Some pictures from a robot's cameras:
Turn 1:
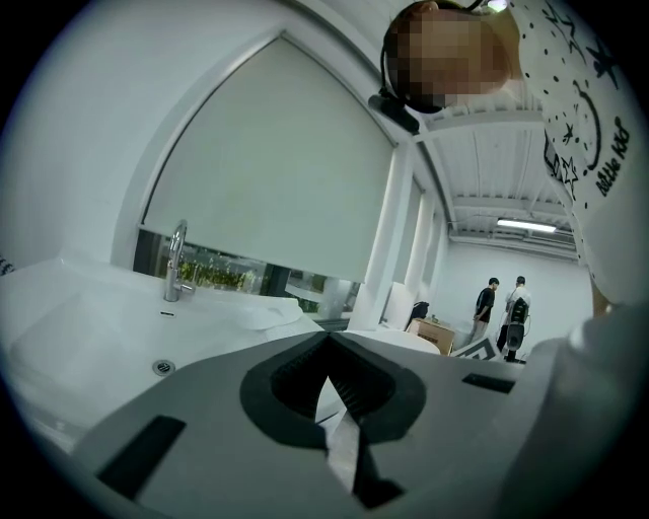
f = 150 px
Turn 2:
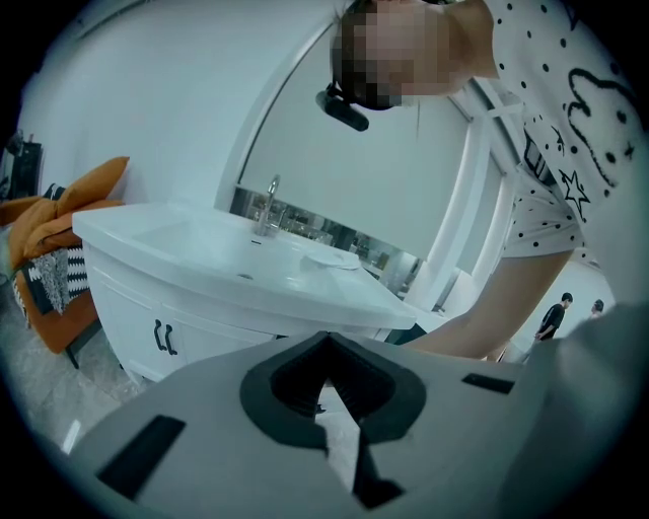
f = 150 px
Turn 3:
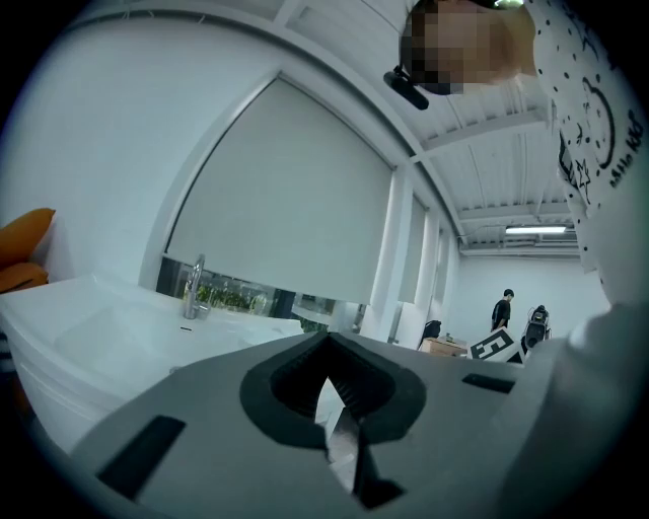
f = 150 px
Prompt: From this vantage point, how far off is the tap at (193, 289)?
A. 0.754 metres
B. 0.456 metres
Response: B. 0.456 metres

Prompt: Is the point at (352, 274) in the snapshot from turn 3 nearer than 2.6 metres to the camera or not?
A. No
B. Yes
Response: B. Yes

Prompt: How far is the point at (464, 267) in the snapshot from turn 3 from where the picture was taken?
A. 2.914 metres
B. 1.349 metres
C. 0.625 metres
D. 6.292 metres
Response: A. 2.914 metres

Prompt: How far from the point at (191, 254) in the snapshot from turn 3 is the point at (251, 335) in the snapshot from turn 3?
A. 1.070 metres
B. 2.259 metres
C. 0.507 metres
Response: C. 0.507 metres

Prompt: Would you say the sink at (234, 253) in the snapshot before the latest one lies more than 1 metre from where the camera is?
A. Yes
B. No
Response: B. No

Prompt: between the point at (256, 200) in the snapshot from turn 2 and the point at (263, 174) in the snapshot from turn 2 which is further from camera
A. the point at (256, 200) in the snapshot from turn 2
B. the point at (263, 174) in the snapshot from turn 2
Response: A. the point at (256, 200) in the snapshot from turn 2

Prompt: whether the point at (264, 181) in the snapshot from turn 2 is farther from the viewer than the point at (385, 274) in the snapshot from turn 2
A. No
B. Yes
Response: A. No

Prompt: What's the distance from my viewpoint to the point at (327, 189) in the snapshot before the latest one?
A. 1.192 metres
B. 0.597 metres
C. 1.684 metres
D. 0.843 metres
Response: D. 0.843 metres

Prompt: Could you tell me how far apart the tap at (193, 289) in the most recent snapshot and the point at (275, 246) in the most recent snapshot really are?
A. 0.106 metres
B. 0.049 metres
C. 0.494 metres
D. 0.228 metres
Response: C. 0.494 metres

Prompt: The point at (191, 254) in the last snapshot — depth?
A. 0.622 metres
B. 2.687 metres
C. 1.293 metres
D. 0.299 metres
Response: A. 0.622 metres

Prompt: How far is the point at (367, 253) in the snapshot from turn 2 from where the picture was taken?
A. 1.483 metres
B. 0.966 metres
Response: A. 1.483 metres

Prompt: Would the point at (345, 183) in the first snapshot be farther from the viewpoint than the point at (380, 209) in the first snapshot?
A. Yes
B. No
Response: B. No

